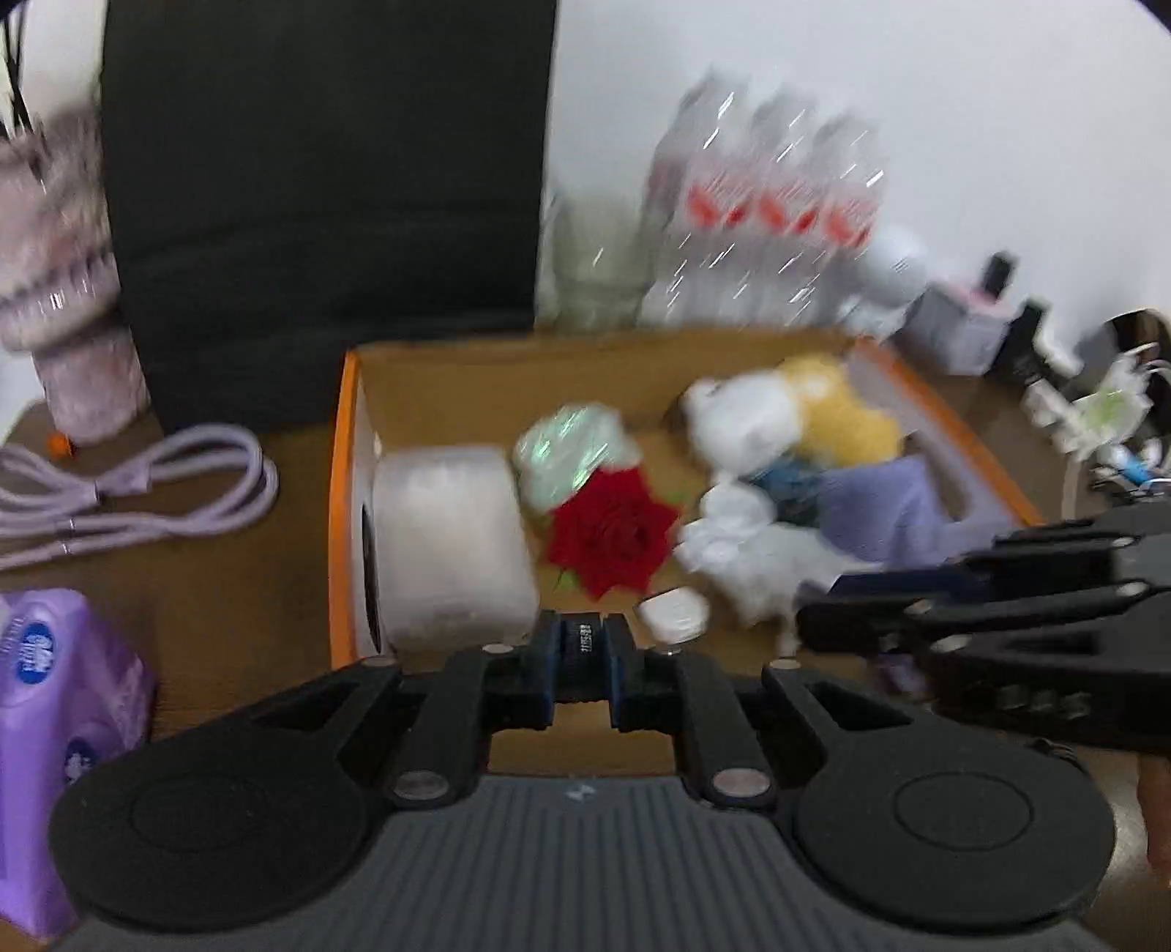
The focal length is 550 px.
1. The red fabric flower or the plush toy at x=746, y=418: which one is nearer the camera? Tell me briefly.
Looks like the red fabric flower.
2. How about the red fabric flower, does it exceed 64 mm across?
no
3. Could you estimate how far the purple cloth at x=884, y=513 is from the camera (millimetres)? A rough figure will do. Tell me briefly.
About 268 mm from the camera.
